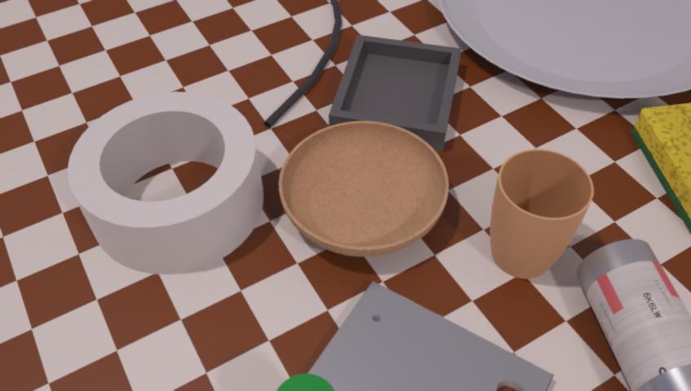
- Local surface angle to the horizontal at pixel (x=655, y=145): 90 degrees
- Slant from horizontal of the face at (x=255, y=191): 90 degrees
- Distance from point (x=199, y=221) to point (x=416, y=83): 21.4 cm
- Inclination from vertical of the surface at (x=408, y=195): 90 degrees
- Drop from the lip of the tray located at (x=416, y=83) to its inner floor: 1.2 cm
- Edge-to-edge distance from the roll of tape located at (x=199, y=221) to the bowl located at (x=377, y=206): 1.3 cm
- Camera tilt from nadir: 40 degrees
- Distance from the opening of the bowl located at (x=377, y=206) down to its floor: 2.3 cm
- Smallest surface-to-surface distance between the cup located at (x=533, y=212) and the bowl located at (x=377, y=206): 2.8 cm
